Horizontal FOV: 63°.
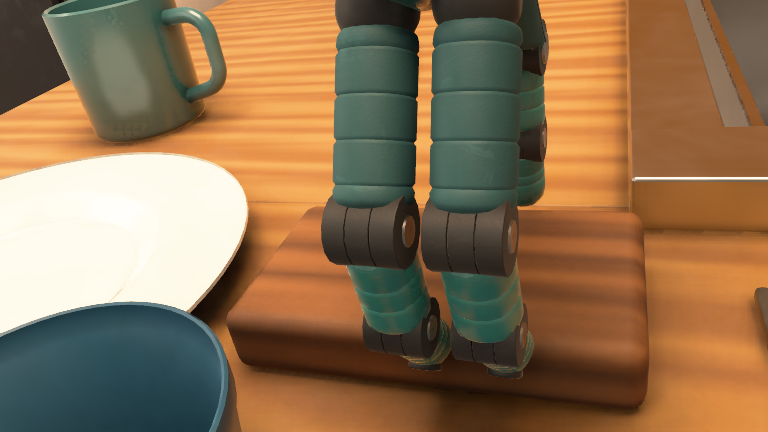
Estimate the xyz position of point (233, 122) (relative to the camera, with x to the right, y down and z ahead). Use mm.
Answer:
(-112, -69, 469)

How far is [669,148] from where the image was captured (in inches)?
10.76

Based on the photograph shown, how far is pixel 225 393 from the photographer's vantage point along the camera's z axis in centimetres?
14.2

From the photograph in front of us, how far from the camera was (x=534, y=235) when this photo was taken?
231 millimetres

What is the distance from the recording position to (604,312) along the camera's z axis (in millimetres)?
190

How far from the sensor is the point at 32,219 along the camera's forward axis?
1.175 feet

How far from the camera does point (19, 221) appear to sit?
35.7 centimetres

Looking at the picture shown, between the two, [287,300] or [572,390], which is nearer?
[572,390]

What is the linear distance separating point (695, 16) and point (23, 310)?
1.896 ft

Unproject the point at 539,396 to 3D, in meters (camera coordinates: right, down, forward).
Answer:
(0.048, 0.055, 0.194)

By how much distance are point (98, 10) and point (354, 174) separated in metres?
0.35

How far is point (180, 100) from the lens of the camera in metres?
0.47

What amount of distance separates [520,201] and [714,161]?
0.271ft

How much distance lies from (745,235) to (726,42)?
0.820 feet

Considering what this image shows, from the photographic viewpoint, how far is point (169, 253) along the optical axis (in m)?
0.28

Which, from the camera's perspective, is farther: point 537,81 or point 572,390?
point 537,81

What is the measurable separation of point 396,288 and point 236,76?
472mm

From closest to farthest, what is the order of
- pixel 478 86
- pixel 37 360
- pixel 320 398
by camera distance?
pixel 478 86 → pixel 37 360 → pixel 320 398

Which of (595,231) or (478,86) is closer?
(478,86)

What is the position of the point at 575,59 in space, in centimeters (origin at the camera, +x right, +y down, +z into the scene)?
(14.1, -11.5, 46.5)

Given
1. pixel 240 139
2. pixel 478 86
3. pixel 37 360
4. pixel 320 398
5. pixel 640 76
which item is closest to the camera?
pixel 478 86

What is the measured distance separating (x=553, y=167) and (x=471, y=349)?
0.20 metres

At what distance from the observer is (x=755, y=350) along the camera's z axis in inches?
7.94
